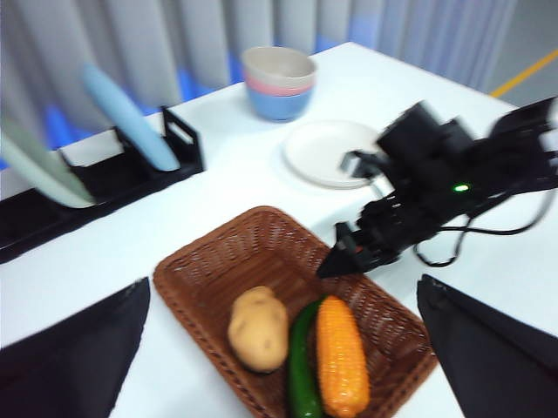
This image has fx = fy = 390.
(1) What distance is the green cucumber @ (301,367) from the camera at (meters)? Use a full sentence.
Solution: Measured from the camera, the green cucumber @ (301,367) is 0.42 m away.
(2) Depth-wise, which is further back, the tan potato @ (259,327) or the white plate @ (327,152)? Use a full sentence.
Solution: Of the tan potato @ (259,327) and the white plate @ (327,152), the one sitting further away is the white plate.
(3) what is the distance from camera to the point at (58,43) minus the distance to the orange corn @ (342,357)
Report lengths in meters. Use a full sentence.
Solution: Along the depth axis, the point at (58,43) lies beyond the orange corn @ (342,357) by 0.27 m.
